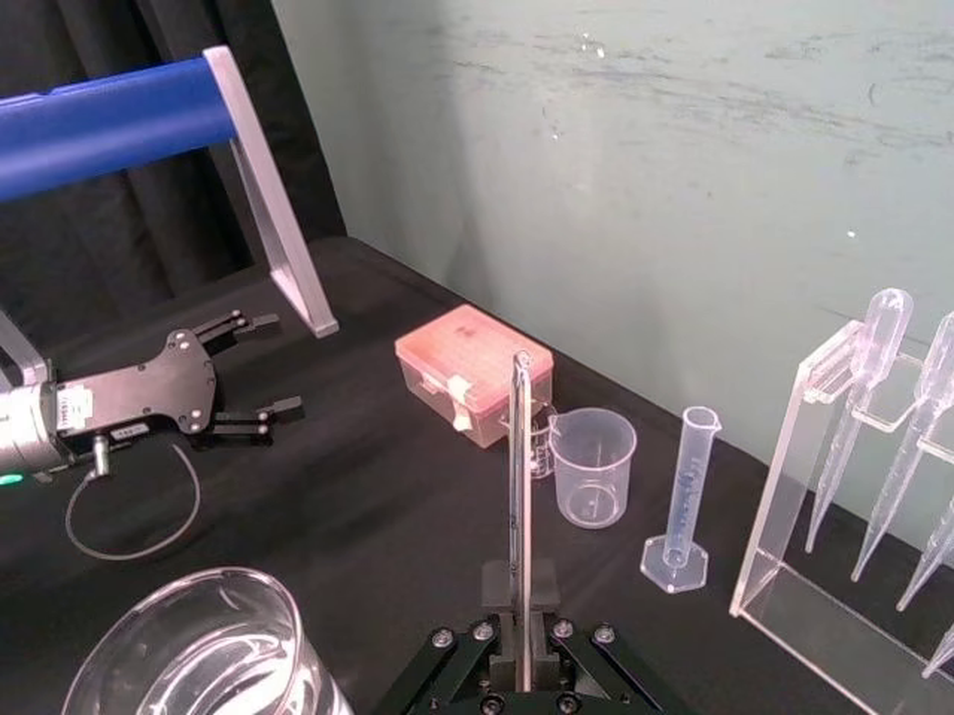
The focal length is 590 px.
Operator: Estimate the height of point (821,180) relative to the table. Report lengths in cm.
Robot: 10.5 centimeters
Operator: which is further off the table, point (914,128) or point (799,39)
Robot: point (799,39)
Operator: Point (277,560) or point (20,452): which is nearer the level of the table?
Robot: point (277,560)
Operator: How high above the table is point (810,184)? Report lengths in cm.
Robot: 10.0 centimeters
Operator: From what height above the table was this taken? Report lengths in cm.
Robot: 34.5 centimeters
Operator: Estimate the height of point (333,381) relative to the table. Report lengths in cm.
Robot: 0.0 centimeters
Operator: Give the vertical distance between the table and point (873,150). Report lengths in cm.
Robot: 14.1 centimeters
